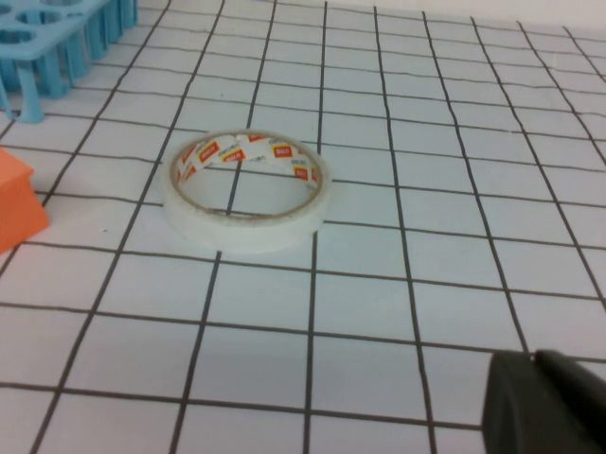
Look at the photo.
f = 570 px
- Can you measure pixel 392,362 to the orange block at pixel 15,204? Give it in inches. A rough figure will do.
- 7 inches
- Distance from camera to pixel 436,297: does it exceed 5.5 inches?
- yes
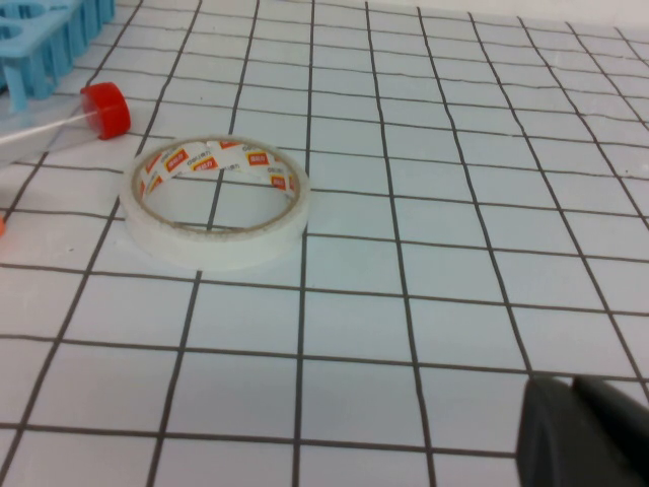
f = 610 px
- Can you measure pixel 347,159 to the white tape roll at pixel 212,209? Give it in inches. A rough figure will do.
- 4 inches
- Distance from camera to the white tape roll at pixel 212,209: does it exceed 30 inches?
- no
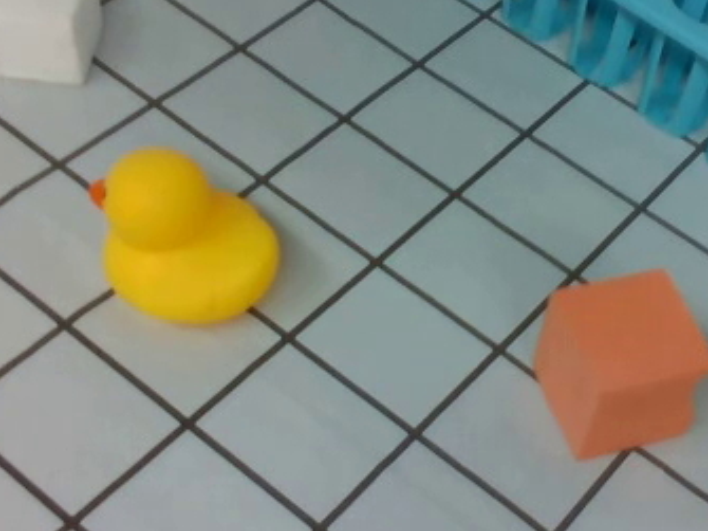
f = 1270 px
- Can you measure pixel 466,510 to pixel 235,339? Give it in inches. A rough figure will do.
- 3 inches
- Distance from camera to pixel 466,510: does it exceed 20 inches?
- no
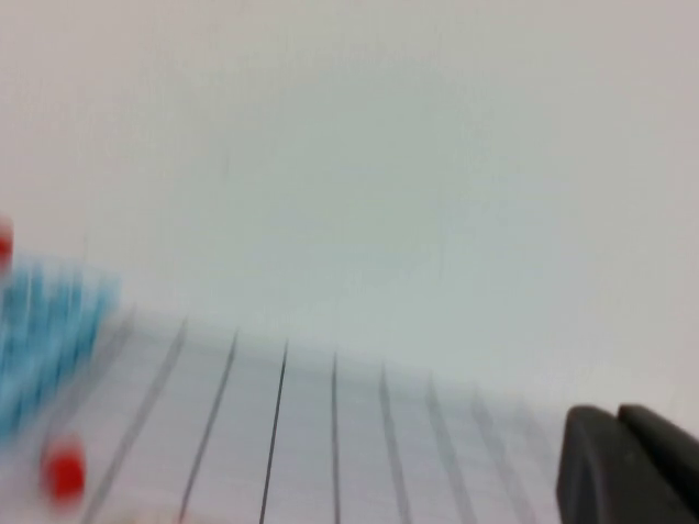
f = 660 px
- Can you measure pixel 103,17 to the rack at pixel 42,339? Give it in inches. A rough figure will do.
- 11 inches
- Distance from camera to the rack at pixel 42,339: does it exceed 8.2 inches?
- yes
